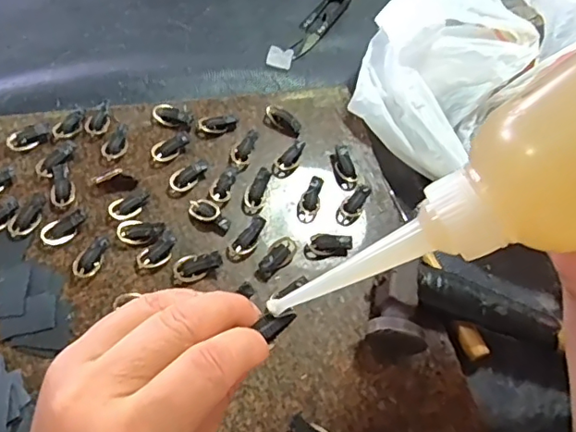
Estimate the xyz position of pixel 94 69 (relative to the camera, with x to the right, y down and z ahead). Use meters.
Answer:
(-0.143, -0.108, 0.362)

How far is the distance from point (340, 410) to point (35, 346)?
0.156 meters

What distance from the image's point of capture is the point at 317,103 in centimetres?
36.4

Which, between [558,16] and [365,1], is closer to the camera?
[558,16]

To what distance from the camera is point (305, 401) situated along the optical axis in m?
0.272

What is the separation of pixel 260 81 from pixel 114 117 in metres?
0.117

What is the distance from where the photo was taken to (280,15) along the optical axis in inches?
17.20

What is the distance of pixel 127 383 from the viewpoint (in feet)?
0.514

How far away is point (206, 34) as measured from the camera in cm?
40.4

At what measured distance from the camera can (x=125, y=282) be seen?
0.923 ft

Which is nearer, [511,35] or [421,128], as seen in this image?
[421,128]

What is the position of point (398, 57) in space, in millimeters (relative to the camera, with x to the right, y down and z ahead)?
(74, -107, 349)

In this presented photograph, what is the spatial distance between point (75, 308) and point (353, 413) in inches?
6.01

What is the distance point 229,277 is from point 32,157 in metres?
0.143

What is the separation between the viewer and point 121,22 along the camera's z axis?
1.324 ft

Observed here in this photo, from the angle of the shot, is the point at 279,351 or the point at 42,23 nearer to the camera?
the point at 279,351

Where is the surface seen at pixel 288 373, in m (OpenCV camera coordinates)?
(-0.001, 0.080, 0.277)

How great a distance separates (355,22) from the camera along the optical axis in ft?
1.480

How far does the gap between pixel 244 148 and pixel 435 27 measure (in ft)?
0.498

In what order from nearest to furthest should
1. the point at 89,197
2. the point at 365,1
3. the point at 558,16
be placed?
1. the point at 89,197
2. the point at 558,16
3. the point at 365,1

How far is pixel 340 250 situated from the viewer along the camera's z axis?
0.310 m

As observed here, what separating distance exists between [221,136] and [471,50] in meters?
0.180

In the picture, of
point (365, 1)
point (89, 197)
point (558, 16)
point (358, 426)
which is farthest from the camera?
point (365, 1)
